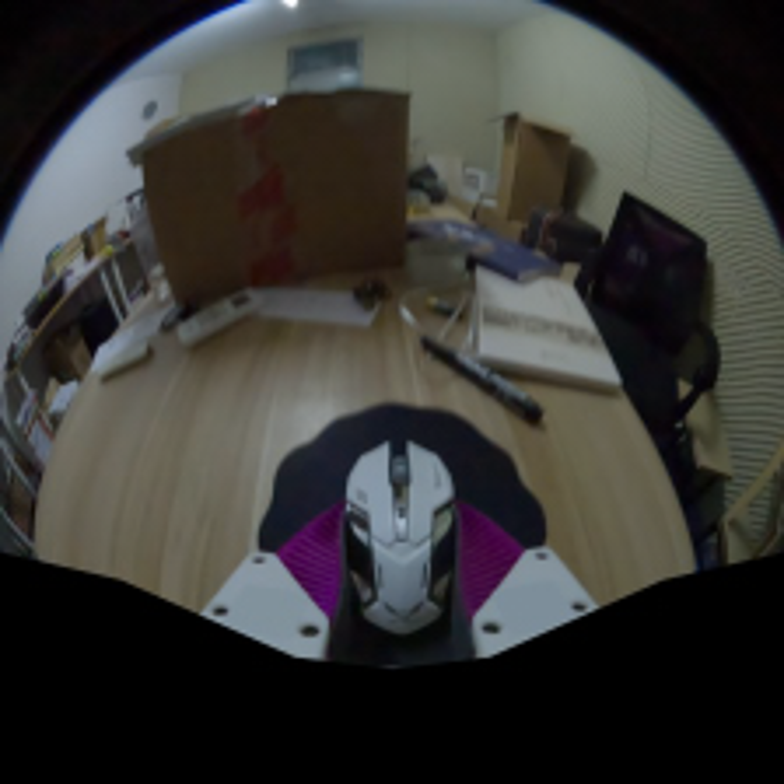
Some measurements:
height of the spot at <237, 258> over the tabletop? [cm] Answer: 6.0 cm
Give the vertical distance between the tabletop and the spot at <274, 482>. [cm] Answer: 0.0 cm
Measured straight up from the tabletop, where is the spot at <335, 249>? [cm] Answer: 4.4 cm
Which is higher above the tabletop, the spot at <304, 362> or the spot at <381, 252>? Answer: the spot at <381, 252>
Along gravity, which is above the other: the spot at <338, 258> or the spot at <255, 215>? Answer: the spot at <255, 215>
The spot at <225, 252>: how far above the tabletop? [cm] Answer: 7.6 cm
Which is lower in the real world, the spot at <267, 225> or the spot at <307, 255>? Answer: the spot at <307, 255>
